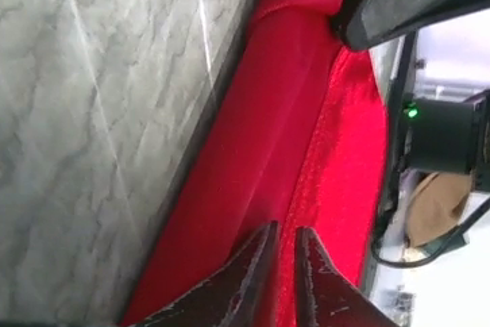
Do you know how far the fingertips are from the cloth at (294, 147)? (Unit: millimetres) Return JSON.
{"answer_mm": 28}

